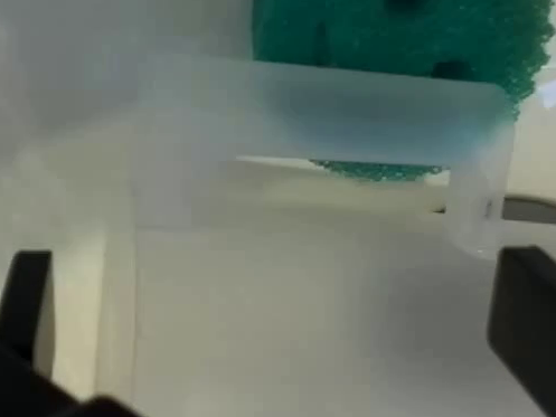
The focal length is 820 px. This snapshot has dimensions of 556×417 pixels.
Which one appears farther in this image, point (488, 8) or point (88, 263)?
point (88, 263)

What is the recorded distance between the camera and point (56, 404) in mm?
100

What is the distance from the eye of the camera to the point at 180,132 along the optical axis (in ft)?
0.883

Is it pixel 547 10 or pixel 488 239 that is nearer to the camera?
pixel 547 10

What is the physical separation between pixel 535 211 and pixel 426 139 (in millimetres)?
104

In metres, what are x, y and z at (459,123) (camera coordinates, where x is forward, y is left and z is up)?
(0.282, -0.057, 0.028)

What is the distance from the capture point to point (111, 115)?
321 millimetres

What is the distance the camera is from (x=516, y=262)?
0.532 ft

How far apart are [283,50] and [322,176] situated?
6.8cm

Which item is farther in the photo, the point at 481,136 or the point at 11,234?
the point at 11,234

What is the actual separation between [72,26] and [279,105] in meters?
0.090

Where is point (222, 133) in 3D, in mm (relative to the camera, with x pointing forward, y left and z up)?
(270, 19, 25)

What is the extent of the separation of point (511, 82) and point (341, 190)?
0.075 metres

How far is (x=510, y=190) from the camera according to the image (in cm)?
35.8

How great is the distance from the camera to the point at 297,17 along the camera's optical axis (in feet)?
0.902

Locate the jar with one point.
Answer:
(255, 339)

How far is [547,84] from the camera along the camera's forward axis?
1.098 feet

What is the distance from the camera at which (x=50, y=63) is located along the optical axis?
1.007ft
